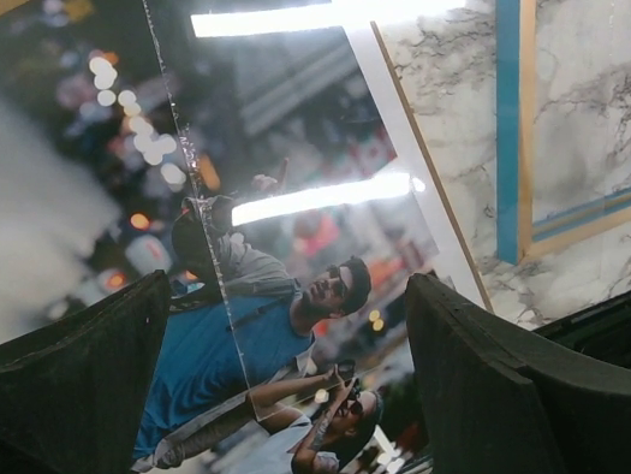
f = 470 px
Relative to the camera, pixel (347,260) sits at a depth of 30.9 cm.
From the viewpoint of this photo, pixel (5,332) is 23.2 cm away.
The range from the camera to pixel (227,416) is 30.1 cm.
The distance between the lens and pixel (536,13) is 32.9 cm.
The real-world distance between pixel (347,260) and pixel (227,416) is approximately 12.6 cm.
